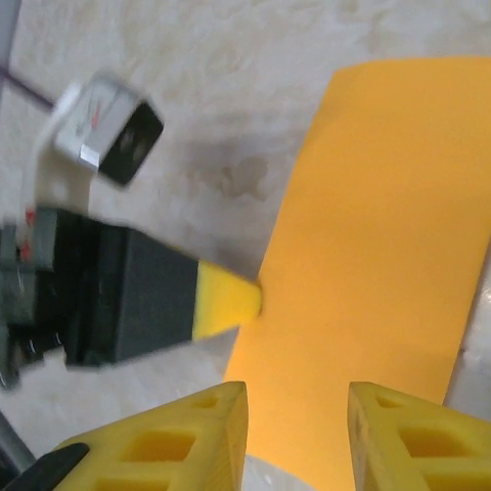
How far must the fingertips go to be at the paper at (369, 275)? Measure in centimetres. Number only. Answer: 10.1
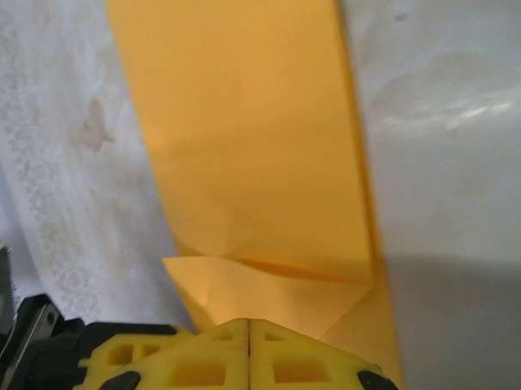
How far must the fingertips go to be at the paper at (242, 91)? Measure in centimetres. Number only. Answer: 7.0
